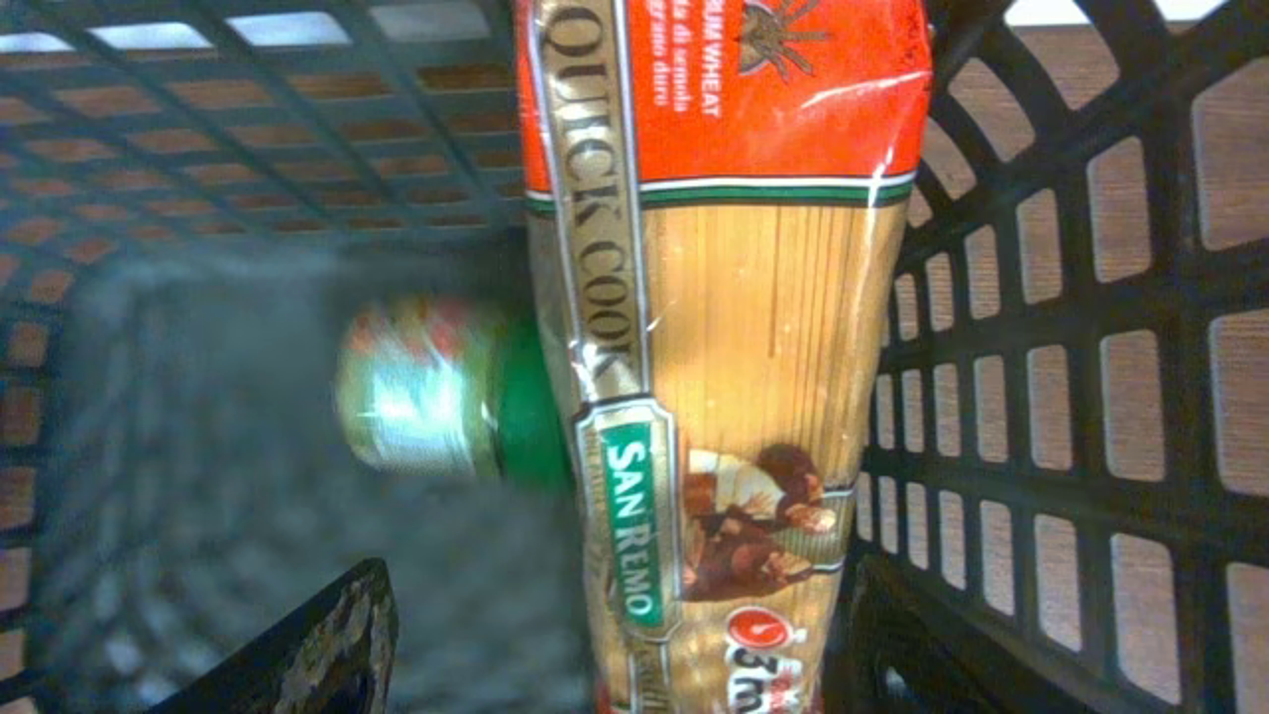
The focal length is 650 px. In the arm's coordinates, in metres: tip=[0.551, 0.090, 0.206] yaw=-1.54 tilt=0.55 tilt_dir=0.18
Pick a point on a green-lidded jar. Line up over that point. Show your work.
Green-lidded jar: at (443, 385)
Going straight down, the gripper lands at: (669, 486)
Gap right in the picture ~ -0.078 m
Gap up in the picture ~ 0.039 m
Picture right, in the arm's axes = (cos(yaw), sin(yaw)) = (cos(-1.54), sin(-1.54)) = (0.031, -1.000)
Picture up, in the arm's axes = (-sin(yaw), cos(yaw)) = (1.000, 0.031)
Move = gap right * picture right + gap up * picture up = -0.078 * (0.031, -1.000) + 0.039 * (1.000, 0.031) = (0.037, 0.079) m
New position = tip + move = (0.551, 0.090) + (0.037, 0.079) = (0.588, 0.169) m
Length of the move = sqrt(0.037**2 + 0.079**2) = 0.087 m
Lined up before the move (within 0.02 m)? 0.087 >= 0.02, so no
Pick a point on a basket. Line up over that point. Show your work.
Basket: at (262, 177)
Going straight down, the gripper lands at: (669, 486)
Gap right in the picture ~ -0.140 m
Gap up in the picture ~ 0.111 m
Picture right, in the arm's axes = (cos(yaw), sin(yaw)) = (cos(-1.54), sin(-1.54)) = (0.031, -1.000)
Picture up, in the arm's axes = (-sin(yaw), cos(yaw)) = (1.000, 0.031)
Move = gap right * picture right + gap up * picture up = -0.140 * (0.031, -1.000) + 0.111 * (1.000, 0.031) = (0.107, 0.143) m
New position = tip + move = (0.551, 0.090) + (0.107, 0.143) = (0.658, 0.233) m
Length of the move = sqrt(0.107**2 + 0.143**2) = 0.179 m
Lined up before the move (within 0.02 m)? 0.179 >= 0.02, so no
